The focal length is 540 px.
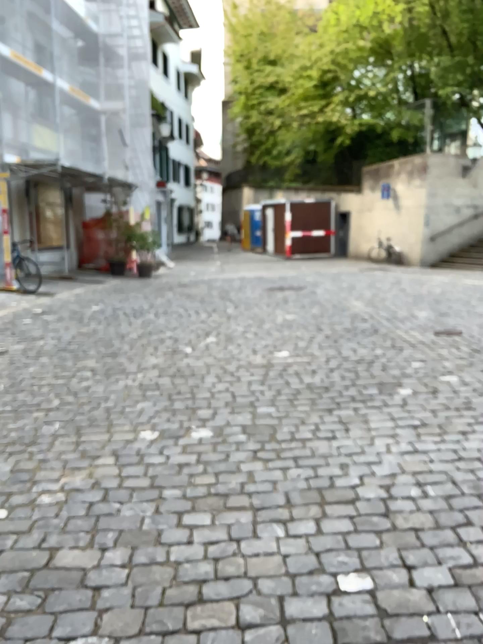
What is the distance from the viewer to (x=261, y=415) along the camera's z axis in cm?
375

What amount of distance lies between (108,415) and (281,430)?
49.9 inches

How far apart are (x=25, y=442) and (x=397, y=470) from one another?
228cm

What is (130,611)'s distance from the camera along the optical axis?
1925 millimetres

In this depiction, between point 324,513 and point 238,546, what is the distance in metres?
0.45

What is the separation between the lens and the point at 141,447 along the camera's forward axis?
328cm

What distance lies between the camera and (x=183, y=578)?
2.08 metres

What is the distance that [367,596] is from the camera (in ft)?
6.37

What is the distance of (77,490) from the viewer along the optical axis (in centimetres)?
281

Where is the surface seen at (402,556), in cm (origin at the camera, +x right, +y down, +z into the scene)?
(64, 94, 216)

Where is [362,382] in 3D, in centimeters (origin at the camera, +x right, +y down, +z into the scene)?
(96, 50, 432)

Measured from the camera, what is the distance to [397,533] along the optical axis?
2.31 metres

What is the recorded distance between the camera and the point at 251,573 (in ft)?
6.88

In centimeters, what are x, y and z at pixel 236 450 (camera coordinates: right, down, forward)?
(-4, 77, 320)

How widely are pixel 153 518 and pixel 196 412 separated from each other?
136 centimetres

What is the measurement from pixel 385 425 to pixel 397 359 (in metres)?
1.51

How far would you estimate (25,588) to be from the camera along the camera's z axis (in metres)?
2.09
